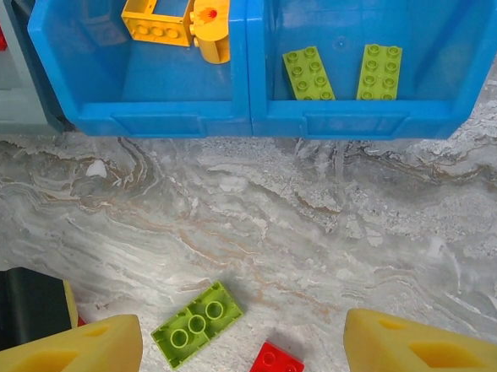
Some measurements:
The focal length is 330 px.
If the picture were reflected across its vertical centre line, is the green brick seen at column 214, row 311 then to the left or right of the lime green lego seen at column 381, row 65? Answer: right
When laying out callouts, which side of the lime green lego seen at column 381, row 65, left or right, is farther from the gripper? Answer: right
